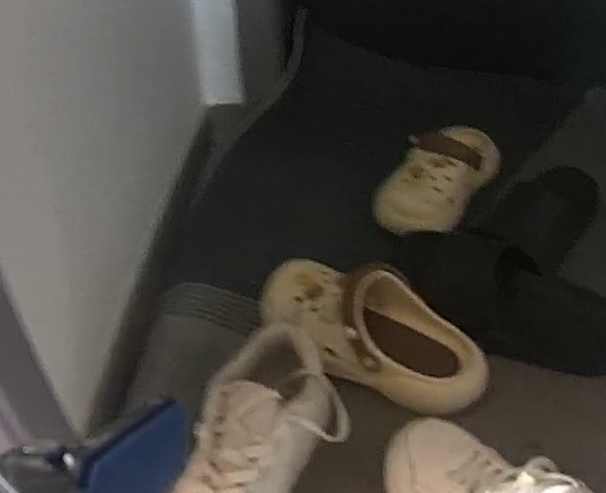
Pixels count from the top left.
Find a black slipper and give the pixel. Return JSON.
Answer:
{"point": [528, 305]}
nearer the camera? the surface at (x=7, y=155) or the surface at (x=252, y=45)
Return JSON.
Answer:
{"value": "surface at (x=7, y=155)"}
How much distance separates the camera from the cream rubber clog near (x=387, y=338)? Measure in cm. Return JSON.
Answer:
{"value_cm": 72.1}
